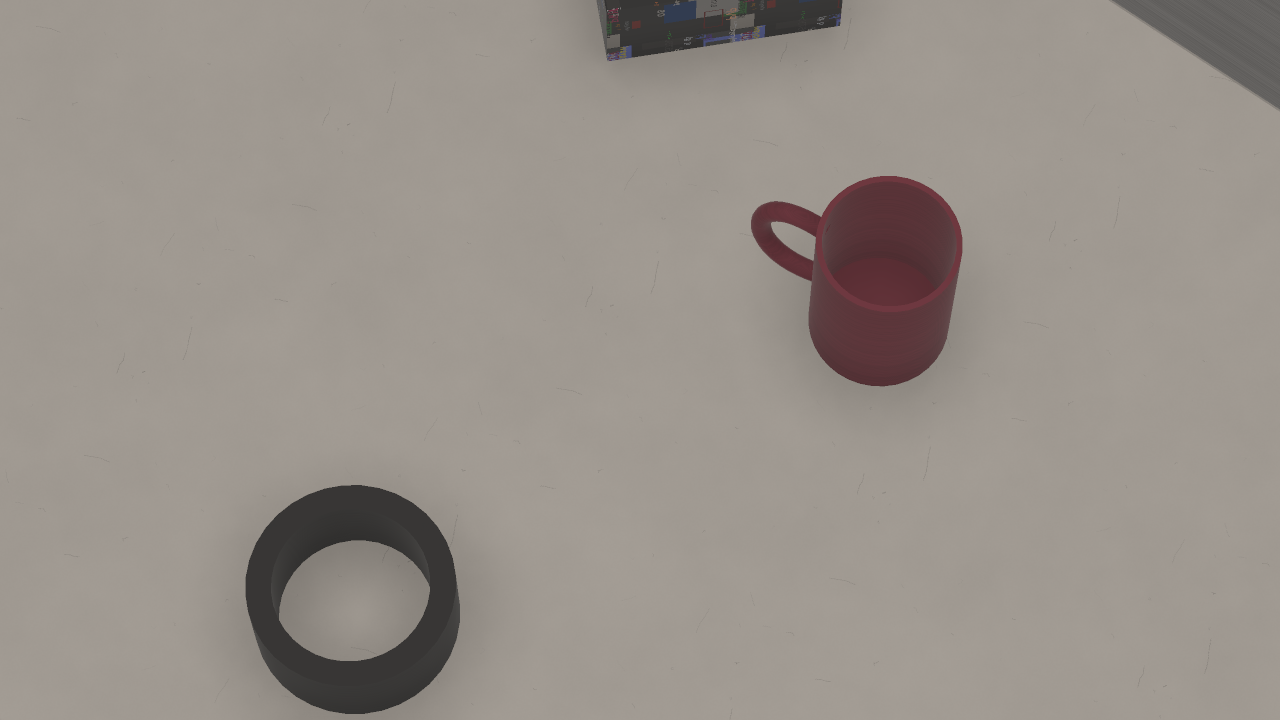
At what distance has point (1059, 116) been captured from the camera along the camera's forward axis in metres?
2.212

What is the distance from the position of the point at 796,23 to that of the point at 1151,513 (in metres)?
0.311

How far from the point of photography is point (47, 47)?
2226 millimetres

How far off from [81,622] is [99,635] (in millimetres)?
11

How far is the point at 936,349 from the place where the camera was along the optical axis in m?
2.149

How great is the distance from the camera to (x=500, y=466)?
7.042 feet

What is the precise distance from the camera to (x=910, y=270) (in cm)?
217.8

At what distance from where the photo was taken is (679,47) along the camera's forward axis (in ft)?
7.287

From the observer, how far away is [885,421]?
215.4 cm

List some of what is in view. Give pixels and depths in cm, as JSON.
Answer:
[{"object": "mug", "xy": [875, 265], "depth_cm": 217.9}]

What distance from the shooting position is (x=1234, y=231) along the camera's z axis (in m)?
2.190

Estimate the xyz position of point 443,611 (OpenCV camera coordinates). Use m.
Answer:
(-0.093, 0.120, 2.070)

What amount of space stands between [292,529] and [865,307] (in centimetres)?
29.4

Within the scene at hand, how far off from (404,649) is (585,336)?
20.2 cm

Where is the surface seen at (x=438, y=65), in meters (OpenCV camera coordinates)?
(-0.103, -0.150, 2.223)
